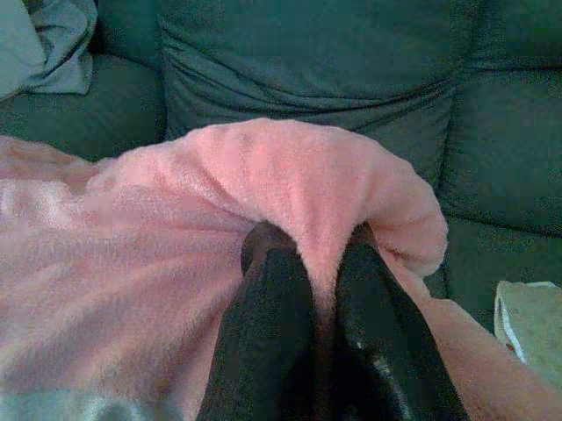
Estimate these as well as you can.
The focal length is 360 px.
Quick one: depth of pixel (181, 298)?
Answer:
Its depth is about 0.091 m.
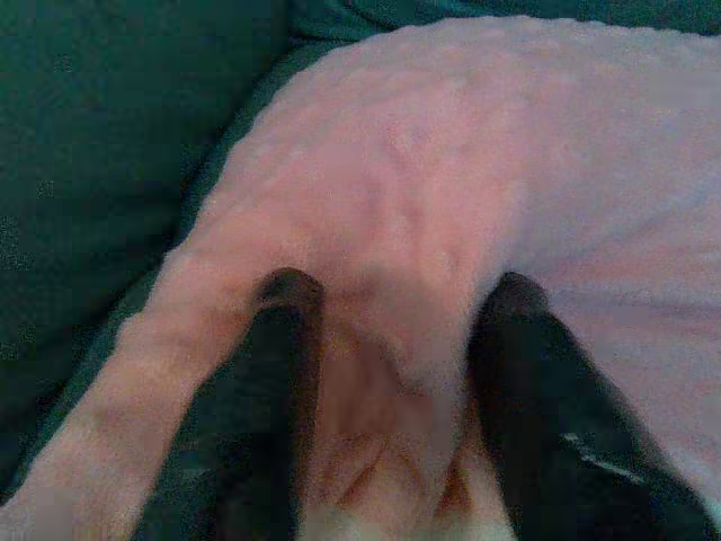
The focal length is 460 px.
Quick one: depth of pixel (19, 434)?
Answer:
Its depth is about 0.128 m.
